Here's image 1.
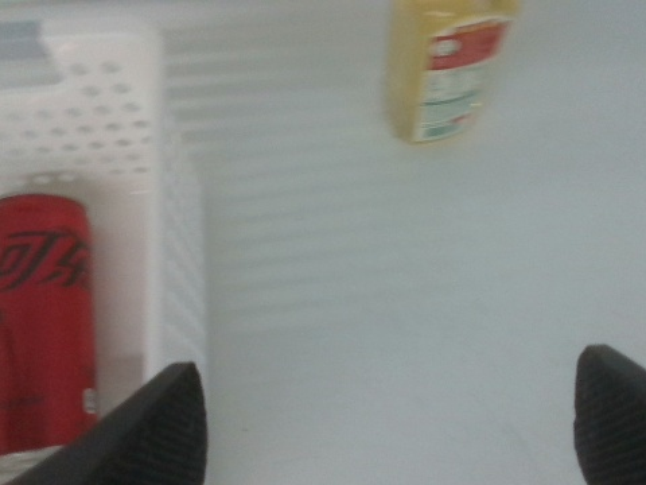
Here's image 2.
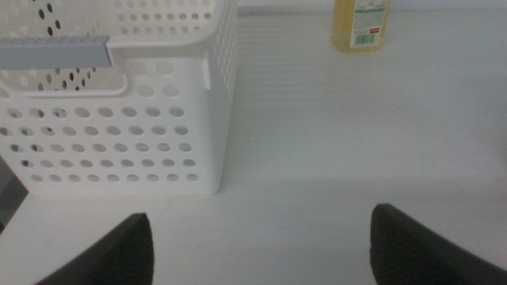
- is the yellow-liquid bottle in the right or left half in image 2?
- Right.
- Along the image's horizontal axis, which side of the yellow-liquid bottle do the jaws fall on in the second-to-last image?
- Left.
